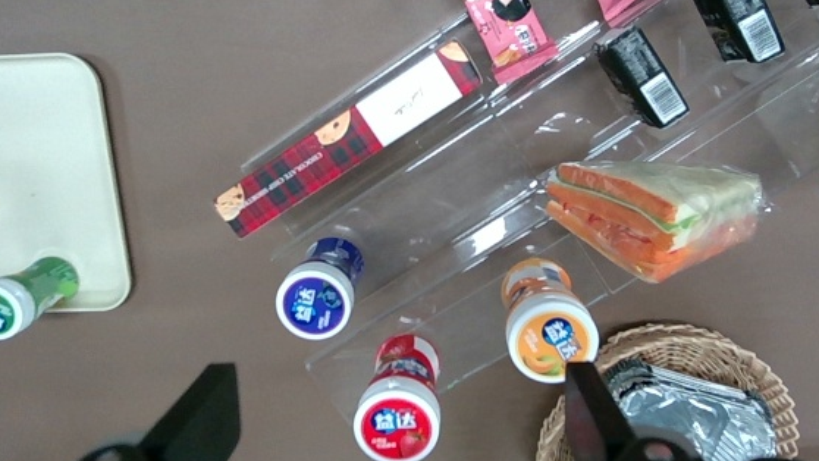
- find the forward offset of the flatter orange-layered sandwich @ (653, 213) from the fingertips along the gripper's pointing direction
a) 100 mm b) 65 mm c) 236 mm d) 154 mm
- d)
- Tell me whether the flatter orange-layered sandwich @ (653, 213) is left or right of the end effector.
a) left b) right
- b)
